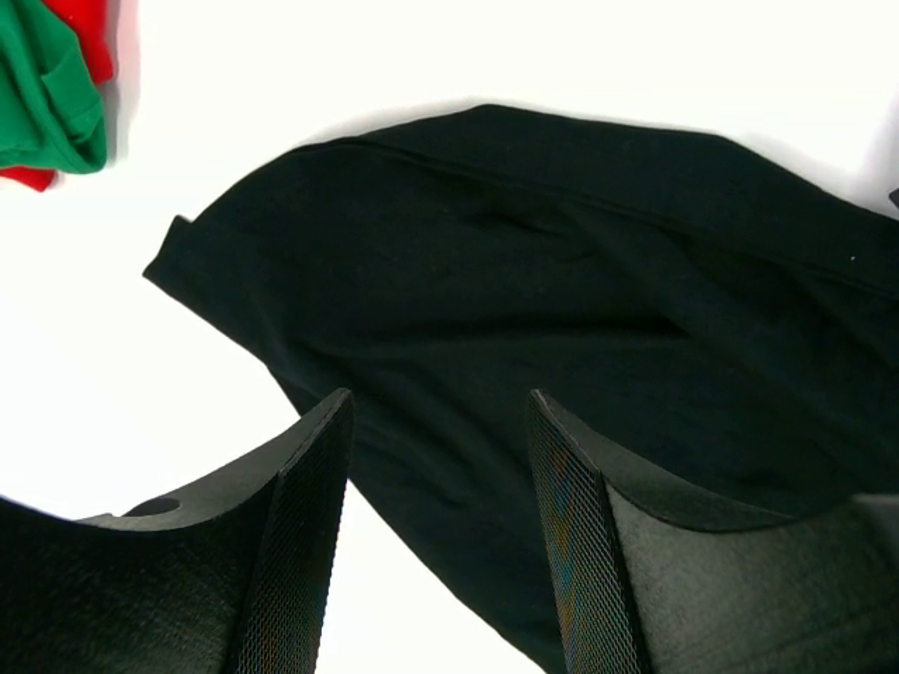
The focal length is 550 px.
Input: How much distance separates the camera from the black cloth near (447, 266), in centimetres?
Output: Roughly 29.8 cm
Input: hand lined up w/ the black cloth near (447, 266) to within 5 cm? Return a boolean.
Output: False
Input: whats the distance to the green cloth near (51, 104) from the gripper fingers
I need it in centimetres.
Output: Roughly 24.5 cm
